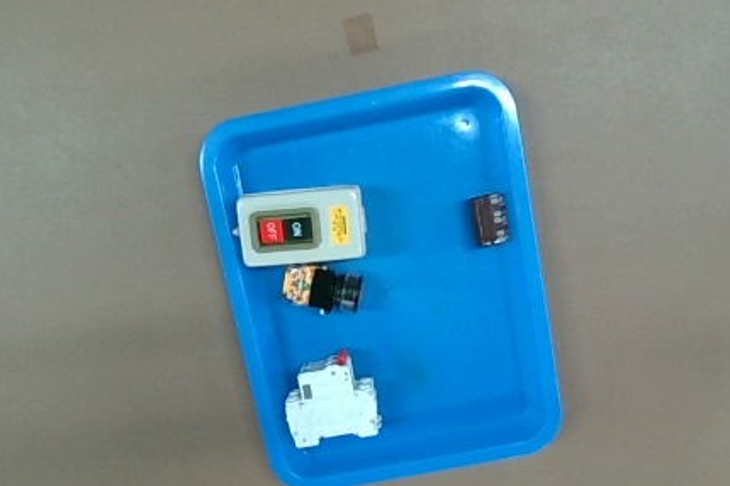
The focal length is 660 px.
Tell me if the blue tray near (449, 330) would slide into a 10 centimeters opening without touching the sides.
No.
